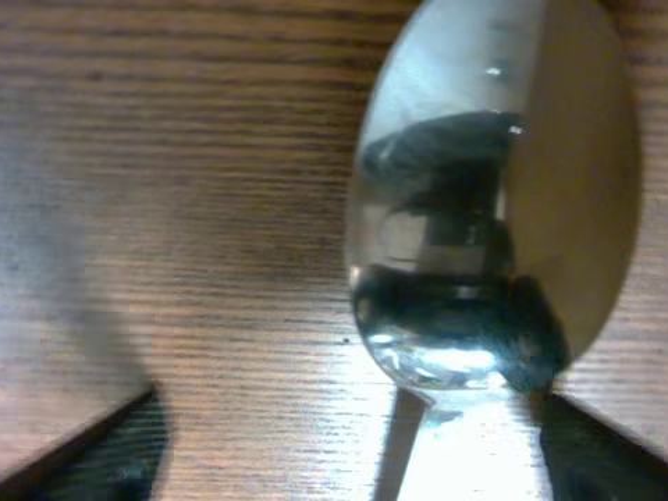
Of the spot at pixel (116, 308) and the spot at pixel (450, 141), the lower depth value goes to the spot at pixel (450, 141).
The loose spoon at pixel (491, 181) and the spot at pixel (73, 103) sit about 6.5 cm from each other.
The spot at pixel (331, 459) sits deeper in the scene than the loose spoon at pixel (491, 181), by 3.8 cm.
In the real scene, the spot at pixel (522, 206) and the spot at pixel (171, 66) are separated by 5.6 cm, point to point.
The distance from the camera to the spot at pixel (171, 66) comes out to 6.7 cm.
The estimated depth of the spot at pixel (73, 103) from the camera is 7.0 cm.
